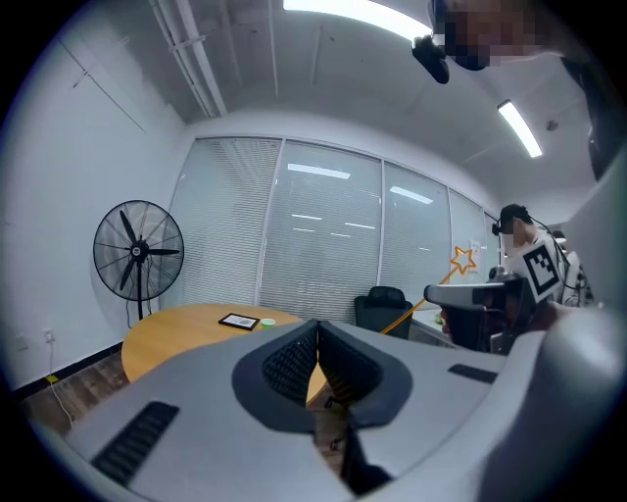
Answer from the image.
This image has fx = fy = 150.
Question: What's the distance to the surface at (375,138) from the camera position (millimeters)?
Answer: about 1459 mm

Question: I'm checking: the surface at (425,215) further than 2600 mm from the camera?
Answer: no

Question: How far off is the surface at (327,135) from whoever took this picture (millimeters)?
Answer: about 1385 mm

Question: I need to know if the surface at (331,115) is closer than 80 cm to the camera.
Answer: no

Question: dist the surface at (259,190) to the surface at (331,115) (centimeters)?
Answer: about 130.0 cm

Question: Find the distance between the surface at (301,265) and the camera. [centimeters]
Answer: about 126.2 cm

